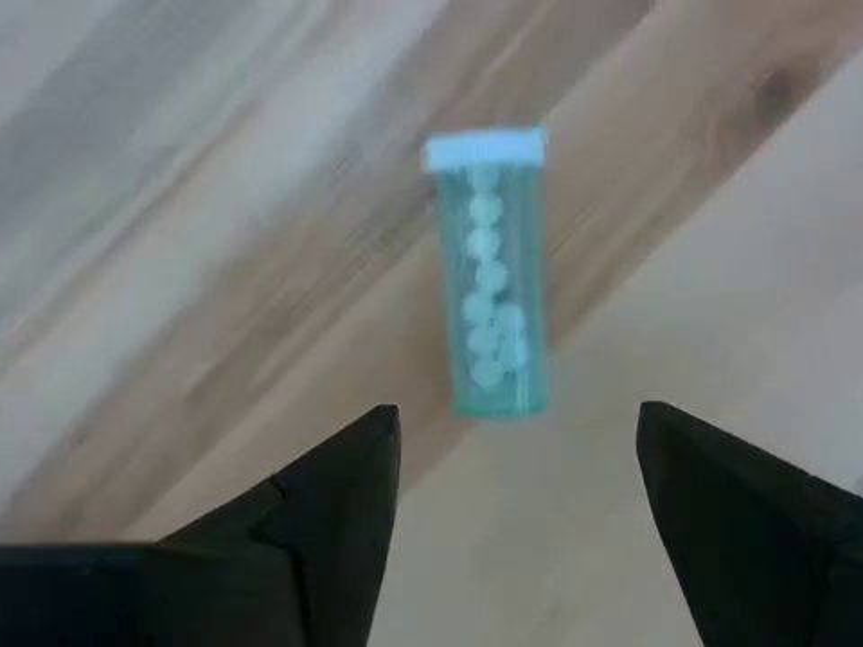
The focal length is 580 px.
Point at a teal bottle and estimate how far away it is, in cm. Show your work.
Pixel: (493, 270)
Opposite edges: (483, 130), (483, 417)
Apparent span = 417 - 130 = 287 px
True span ~ 6.6 cm
Distance from the camera = focal length * true span / apparent span = 580 * 6.6 / 287 = 13.3 cm
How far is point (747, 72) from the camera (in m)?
0.145
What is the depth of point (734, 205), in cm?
14.9
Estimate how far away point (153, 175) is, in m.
0.140
